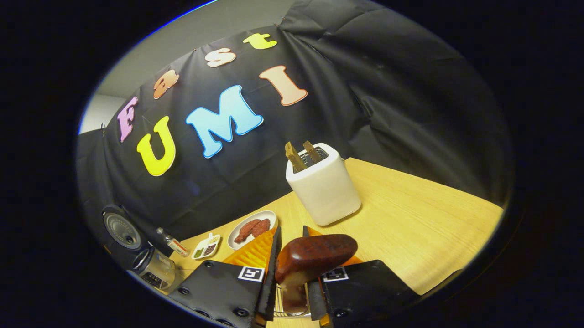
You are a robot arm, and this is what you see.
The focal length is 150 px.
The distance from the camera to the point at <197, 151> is 63 cm.
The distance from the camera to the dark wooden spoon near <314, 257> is 5 cm.
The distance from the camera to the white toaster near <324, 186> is 28 cm.
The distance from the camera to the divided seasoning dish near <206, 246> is 44 cm.
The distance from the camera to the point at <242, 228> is 46 cm.
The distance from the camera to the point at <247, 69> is 64 cm.
